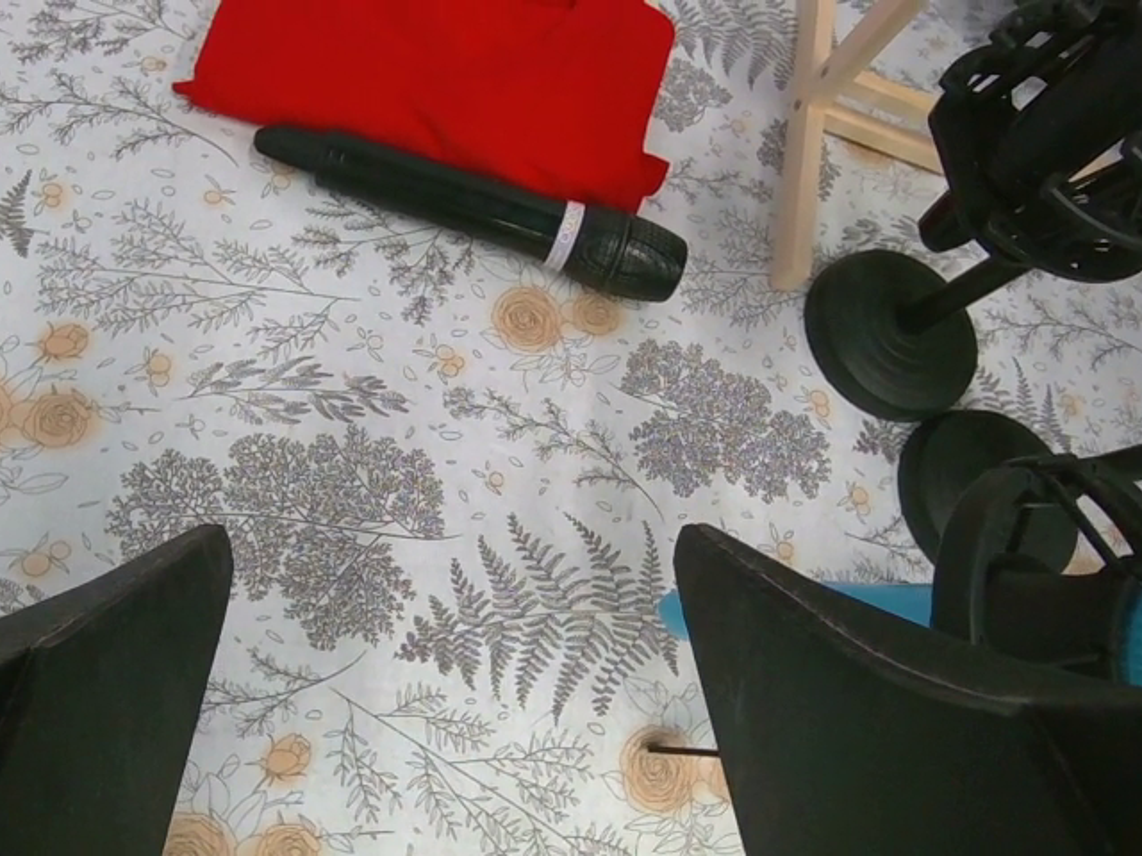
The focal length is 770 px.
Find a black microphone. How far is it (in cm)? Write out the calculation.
Position in the image: (620, 254)
Endpoints: (258, 134), (681, 275)
Size in the image = √((681 − 258)² + (275 − 134)²) = 446 px
Actual size ≈ 23.2 cm
Depth = focal length × actual size / size in the image = 770 × 23.2 / 446 = 40.1 cm
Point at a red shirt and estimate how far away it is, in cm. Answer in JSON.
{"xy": [505, 88], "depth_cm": 42.4}
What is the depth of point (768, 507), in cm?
41.7
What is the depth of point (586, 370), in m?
0.42
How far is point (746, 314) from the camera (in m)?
0.45
